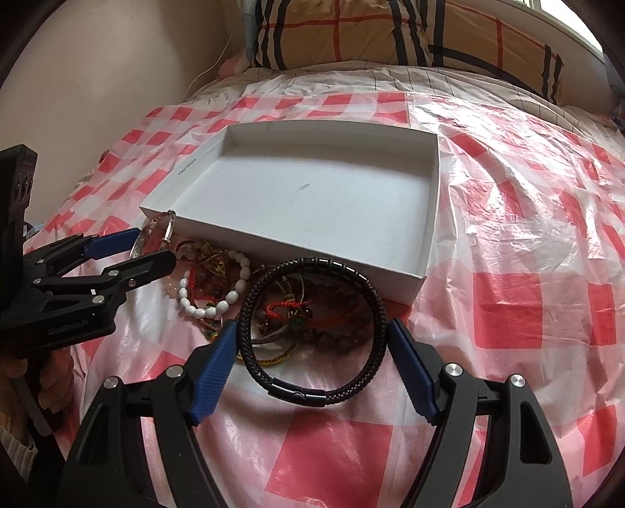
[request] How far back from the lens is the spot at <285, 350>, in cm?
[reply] about 13.9 centimeters
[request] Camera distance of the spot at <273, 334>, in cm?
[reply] about 13.8 centimeters
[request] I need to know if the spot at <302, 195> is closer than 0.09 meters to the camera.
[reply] no
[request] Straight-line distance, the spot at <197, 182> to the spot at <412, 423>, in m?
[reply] about 0.338 meters
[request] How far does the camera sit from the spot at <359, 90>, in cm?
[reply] about 44.4 centimeters
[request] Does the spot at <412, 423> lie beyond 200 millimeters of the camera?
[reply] no
